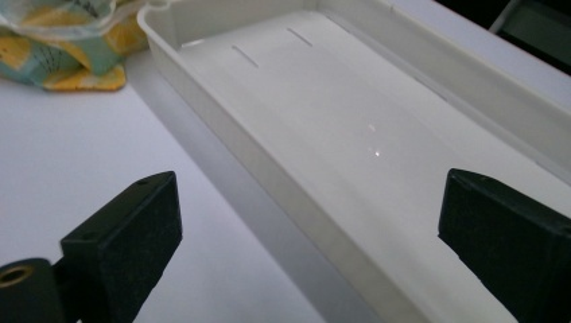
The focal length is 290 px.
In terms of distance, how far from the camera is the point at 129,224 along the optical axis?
0.215 ft

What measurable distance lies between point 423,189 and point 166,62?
188 mm

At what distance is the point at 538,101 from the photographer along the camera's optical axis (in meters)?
0.22

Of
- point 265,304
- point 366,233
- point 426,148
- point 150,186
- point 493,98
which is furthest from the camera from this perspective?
point 493,98

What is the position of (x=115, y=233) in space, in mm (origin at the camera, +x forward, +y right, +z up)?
(61, -35, -15)

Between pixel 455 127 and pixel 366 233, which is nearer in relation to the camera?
pixel 366 233

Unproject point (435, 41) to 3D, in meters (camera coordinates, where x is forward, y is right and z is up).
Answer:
(0.249, 0.130, 0.104)

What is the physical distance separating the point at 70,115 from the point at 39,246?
0.09 m

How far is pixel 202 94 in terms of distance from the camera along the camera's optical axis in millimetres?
171

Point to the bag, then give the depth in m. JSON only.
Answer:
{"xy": [66, 61], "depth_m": 0.192}

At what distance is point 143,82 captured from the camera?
211mm

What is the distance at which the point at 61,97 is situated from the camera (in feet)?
0.63

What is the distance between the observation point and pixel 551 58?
127.6cm

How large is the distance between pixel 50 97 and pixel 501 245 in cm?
24.7

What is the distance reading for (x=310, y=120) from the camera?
0.704 feet

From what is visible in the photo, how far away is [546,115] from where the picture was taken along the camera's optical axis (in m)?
0.22

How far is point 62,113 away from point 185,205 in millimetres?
104

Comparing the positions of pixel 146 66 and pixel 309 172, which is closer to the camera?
pixel 309 172
